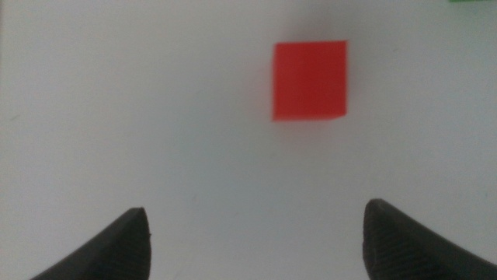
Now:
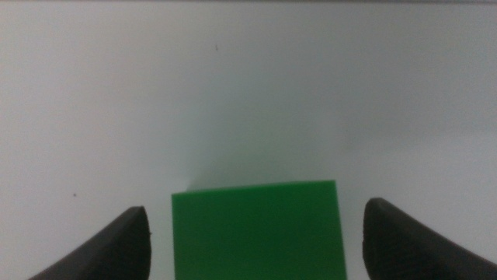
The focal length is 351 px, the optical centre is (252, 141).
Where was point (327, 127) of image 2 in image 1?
out of view
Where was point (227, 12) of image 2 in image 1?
out of view
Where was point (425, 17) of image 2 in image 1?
out of view
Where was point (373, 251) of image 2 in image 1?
on the gripper
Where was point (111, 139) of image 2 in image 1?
out of view
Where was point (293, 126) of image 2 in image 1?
out of view
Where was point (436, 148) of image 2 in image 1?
out of view
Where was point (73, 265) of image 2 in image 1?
on the gripper
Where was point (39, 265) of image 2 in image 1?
out of view
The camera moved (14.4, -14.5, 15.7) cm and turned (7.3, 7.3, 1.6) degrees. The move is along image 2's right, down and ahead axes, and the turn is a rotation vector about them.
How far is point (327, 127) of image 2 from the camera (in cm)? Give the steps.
Match in image 1: out of view, so can't triangulate
Depth by eye ~ 17.6 cm
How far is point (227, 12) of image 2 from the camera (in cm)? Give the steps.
Match in image 1: out of view, so can't triangulate
Depth by eye ~ 18.1 cm
